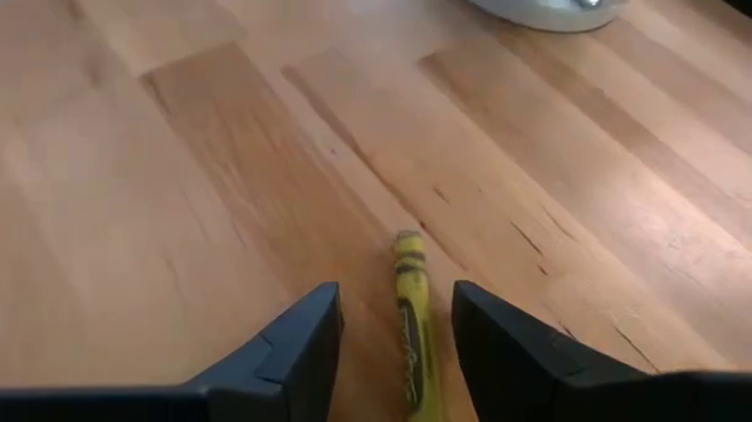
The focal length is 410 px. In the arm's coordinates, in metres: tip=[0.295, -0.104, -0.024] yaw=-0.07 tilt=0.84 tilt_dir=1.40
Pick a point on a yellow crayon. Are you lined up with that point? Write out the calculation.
Yellow crayon: pixel (411, 329)
Where the gripper would land if lowered straight down: (395, 296)
Gap right in the picture ≈ 0.002 m
Gap up in the picture ≈ -0.011 m
Picture right, in the arm's axes = (cos(yaw), sin(yaw)) = (cos(-0.07), sin(-0.07)) = (0.998, -0.070)
Picture up, in the arm's axes = (-sin(yaw), cos(yaw)) = (0.070, 0.998)
Move = gap right · picture right + gap up · picture up = 0.002 · (0.998, -0.070) + (-0.011) · (0.070, 0.998) = (0.001, -0.011) m
Target = tip + move = (0.295, -0.104) + (0.001, -0.011) = (0.296, -0.115) m
Distance to move = √(0.001² + (-0.011)²) = 0.011 m
Lined up (within 0.02 m)? 0.011 < 0.02, so yes
